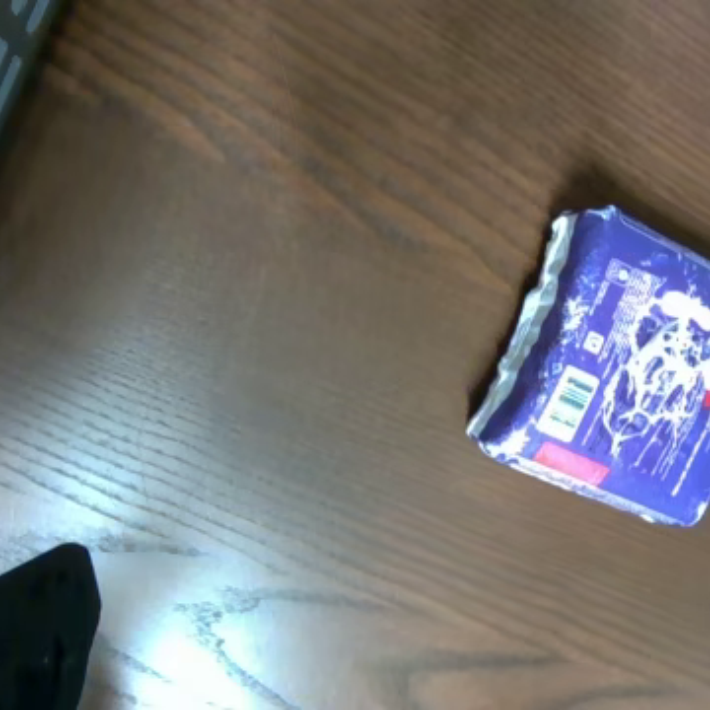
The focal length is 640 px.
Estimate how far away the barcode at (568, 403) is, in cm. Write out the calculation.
True size ~ 3.4 cm
Edge pixels: (552, 437), (584, 371)
Size in pixels = sqrt((584 - 552)**2 + (437 - 371)**2) = 73 px
Distance from the camera = focal length * true size / size in pixels = 640 * 3.4 / 73 = 29.8 cm
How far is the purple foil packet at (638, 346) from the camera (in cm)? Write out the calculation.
True size ~ 12.6 cm
Edge pixels: (574, 491), (683, 248)
Size in pixels = sqrt((683 - 574)**2 + (491 - 248)**2) = 266 px
Distance from the camera = focal length * true size / size in pixels = 640 * 12.6 / 266 = 30.3 cm
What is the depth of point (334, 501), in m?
0.335
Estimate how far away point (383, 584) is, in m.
0.347
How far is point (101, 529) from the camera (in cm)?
30.9
